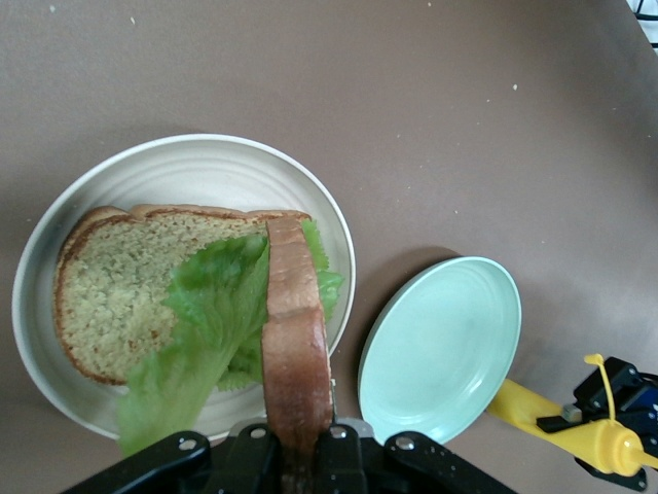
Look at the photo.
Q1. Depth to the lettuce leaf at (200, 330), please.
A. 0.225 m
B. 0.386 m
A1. A

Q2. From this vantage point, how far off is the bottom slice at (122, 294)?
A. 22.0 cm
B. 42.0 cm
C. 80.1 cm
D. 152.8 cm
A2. A

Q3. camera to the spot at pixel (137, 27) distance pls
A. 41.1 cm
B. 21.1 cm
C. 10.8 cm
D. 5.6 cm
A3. B

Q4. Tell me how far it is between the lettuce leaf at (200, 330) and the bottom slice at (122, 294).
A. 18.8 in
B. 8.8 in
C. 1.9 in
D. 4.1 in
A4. C

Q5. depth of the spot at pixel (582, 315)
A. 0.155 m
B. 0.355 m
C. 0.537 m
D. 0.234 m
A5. C

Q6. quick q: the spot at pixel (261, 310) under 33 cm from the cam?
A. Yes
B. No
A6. A

